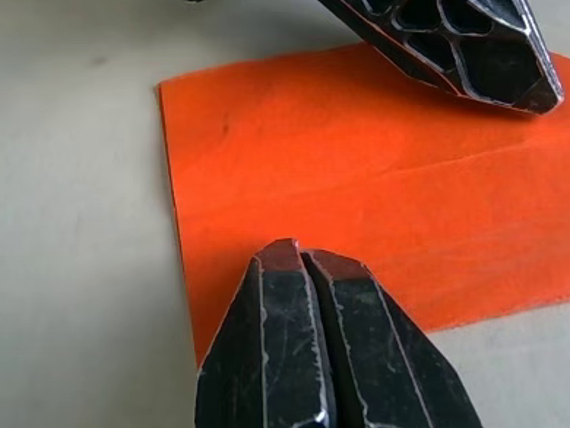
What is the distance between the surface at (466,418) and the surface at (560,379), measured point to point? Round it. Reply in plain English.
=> I get 4 cm.
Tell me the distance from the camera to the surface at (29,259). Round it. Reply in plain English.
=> Looks like 12 cm.
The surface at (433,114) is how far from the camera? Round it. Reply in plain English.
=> 13 cm.
